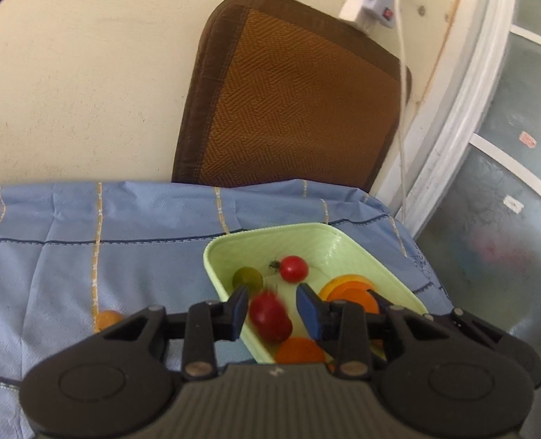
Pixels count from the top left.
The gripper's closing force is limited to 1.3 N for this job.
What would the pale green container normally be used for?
Holding food or small items
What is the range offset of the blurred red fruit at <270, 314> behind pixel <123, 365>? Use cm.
12.2 cm
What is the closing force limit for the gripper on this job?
1.3 N
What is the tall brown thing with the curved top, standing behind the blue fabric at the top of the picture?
It looks like a brown chair back with a woven or mesh-like panel.
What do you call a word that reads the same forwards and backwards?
A palindrome
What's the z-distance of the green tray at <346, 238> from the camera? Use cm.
29.1 cm
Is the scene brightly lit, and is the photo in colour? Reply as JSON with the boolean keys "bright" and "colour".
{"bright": true, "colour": true}
